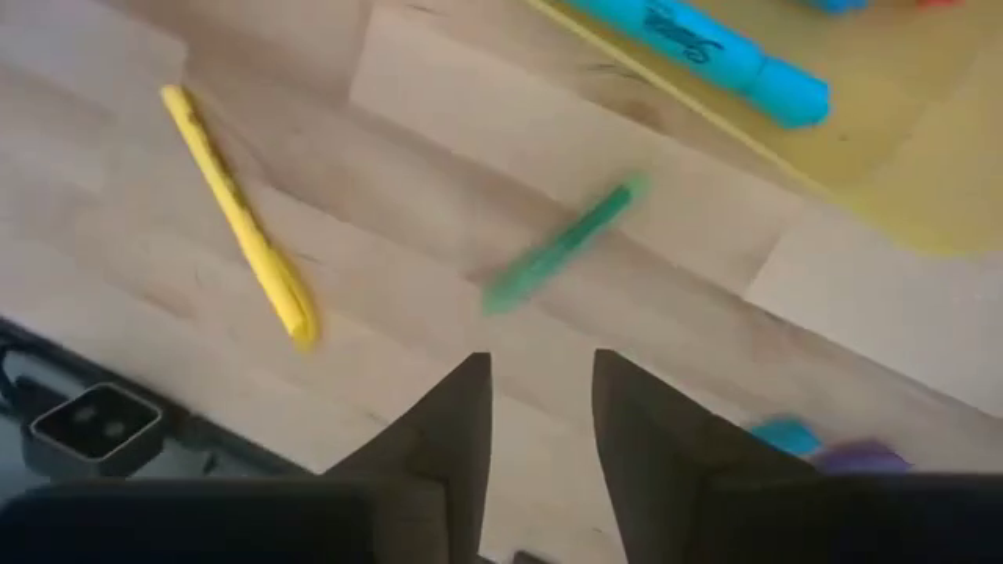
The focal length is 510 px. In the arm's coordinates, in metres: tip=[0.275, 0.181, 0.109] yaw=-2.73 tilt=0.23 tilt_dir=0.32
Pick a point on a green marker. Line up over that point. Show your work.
Green marker: pixel (563, 246)
Spot straight below the gripper: (586, 238)
Gap right in the picture: about -0.011 m
Gap up in the picture: about -0.004 m
Picture right, in the arm's axes = (cos(yaw), sin(yaw)) = (cos(-2.73), sin(-2.73)) = (-0.916, -0.400)
Picture up, in the arm's axes = (-sin(yaw), cos(yaw)) = (0.400, -0.916)
Move = gap right * picture right + gap up * picture up = -0.011 * (-0.916, -0.400) + (-0.004) * (0.400, -0.916) = (0.008, 0.008) m
Target = tip + move = (0.275, 0.181) + (0.008, 0.008) = (0.283, 0.189) m
Distance to move = sqrt(0.008^2 + 0.008^2) = 0.011 m
Lined up before the move (within 0.02 m)? 0.011 < 0.02, so yes
